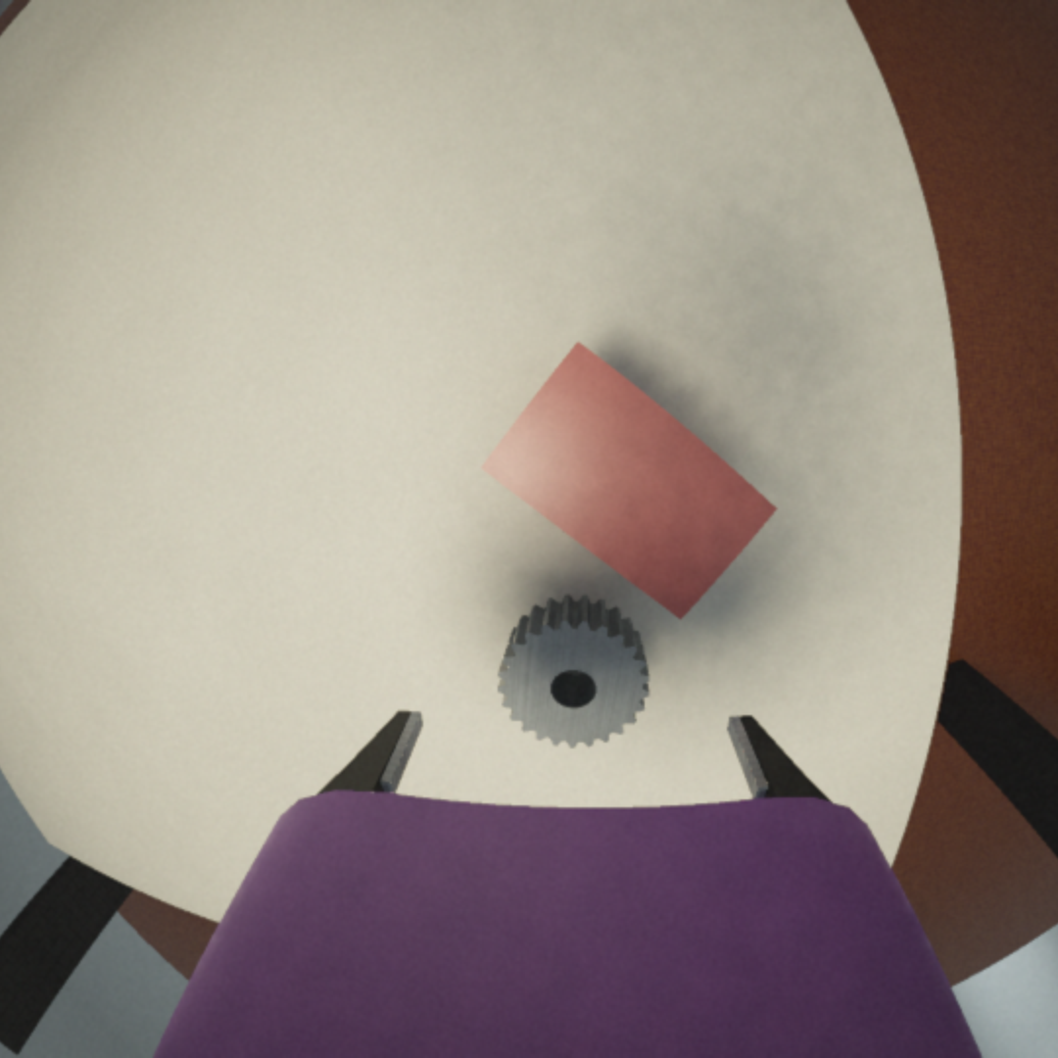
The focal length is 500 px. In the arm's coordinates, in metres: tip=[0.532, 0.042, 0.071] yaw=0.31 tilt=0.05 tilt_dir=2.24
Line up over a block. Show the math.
Block: pixel (627, 482)
Where the gripper would land: (578, 646)
Gap right in the image ≈ 0.011 m
Gap up in the image ≈ 0.054 m
Image right, in the arm's axes = (cos(yaw), sin(yaw)) = (cos(0.31), sin(0.31)) = (0.952, 0.305)
Image up, in the arm's axes = (-sin(yaw), cos(yaw)) = (-0.305, 0.952)
Move = gap right * image right + gap up * image up = 0.011 * (0.952, 0.305) + 0.054 * (-0.305, 0.952) = (-0.006, 0.055) m
Target = tip + move = (0.532, 0.042) + (-0.006, 0.055) = (0.526, 0.097) m
Distance to move = sqrt((-0.006)^2 + 0.055^2) = 0.055 m
Lined up to begin with (within 0.02 m)? 0.055 >= 0.02, so no
